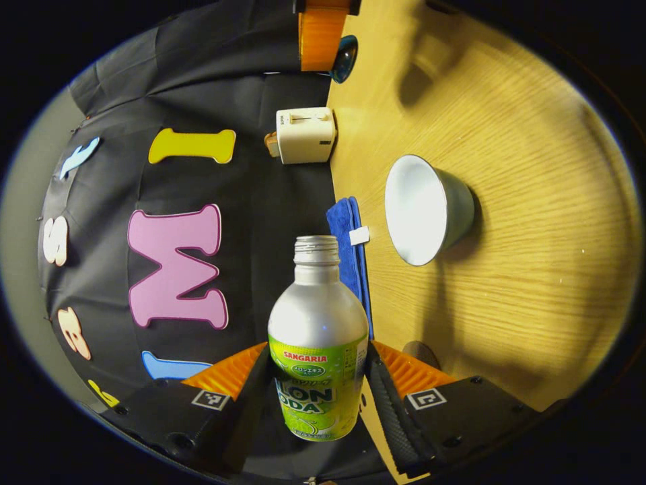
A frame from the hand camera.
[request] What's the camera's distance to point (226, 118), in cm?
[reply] Estimated at 46.9 centimetres.
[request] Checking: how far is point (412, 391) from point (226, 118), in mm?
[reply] They're about 693 millimetres apart.
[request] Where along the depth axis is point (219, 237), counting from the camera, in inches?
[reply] Estimated at 16.6 inches.
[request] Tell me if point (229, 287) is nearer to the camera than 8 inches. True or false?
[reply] False
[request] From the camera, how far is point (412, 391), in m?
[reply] That's 0.064 metres.
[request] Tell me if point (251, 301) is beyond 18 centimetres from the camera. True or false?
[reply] True
